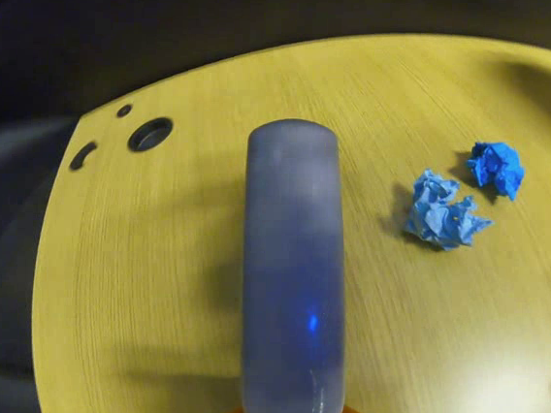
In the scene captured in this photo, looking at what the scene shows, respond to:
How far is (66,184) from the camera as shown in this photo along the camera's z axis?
0.977 ft

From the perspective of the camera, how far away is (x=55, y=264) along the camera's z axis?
0.232 m

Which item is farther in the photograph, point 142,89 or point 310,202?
point 142,89

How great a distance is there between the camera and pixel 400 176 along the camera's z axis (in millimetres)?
214

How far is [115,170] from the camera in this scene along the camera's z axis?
0.933ft

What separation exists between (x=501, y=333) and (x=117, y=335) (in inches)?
10.15

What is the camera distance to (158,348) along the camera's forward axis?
17.2 centimetres

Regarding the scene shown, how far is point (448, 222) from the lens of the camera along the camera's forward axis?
167mm

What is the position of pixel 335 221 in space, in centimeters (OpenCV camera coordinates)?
(2.3, 0.6, 11.6)

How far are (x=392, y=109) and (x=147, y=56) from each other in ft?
0.946

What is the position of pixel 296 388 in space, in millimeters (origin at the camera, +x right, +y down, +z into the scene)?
(6, 67, 85)

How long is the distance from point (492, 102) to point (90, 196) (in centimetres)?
41.9

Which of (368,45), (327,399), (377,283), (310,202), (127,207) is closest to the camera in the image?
(327,399)

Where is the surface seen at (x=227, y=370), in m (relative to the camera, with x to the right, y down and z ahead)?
(-0.031, 0.109, 0.158)

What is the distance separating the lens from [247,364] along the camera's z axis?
94mm

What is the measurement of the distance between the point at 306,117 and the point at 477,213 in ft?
0.554

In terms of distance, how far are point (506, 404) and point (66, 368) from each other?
320 millimetres

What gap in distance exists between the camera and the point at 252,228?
0.115 m

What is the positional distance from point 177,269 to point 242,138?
138 mm

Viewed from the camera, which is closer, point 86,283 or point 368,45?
point 86,283

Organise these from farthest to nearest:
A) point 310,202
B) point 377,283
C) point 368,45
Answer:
point 368,45, point 377,283, point 310,202

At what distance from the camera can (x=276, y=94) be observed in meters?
0.299

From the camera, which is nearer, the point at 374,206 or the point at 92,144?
the point at 374,206
